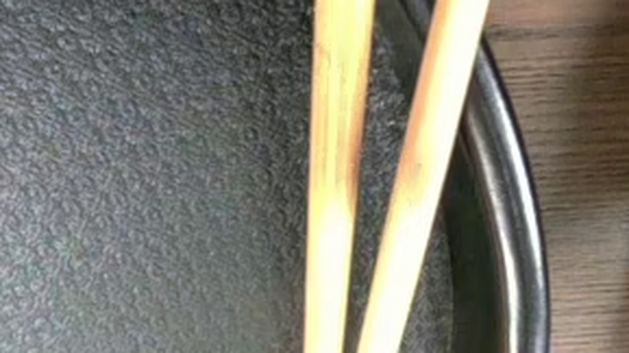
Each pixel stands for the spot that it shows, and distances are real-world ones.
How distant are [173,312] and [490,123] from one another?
82mm

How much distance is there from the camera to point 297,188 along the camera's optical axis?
0.14 m

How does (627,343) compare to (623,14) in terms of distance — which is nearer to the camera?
(623,14)

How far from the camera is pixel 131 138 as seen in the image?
0.13 meters

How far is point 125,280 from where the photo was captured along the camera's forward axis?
15.2 centimetres

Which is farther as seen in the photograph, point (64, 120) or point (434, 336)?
point (434, 336)

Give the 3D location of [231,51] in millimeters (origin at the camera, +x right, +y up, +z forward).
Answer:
(-14, 21, 122)

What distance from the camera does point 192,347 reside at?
0.533ft

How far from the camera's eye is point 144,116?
0.428ft

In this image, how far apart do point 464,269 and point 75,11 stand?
0.09m

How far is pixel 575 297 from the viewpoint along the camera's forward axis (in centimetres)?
15.6

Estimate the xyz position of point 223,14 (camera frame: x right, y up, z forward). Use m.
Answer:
(-0.015, 0.027, 0.118)

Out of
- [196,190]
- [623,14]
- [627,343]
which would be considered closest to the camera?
[623,14]

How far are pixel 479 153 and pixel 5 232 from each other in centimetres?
9.4

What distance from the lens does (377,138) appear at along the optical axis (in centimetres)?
13.0

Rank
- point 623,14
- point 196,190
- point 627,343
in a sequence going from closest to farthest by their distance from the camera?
point 623,14
point 196,190
point 627,343

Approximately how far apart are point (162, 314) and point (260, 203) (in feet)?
0.12

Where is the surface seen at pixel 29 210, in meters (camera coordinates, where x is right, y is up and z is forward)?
(-0.054, -0.006, 0.143)

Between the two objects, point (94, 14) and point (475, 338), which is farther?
point (475, 338)

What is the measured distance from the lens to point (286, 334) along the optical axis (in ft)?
0.52

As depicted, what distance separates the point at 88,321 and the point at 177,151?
49 mm

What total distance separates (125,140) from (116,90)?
0.033 ft

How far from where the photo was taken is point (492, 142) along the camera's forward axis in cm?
11.3
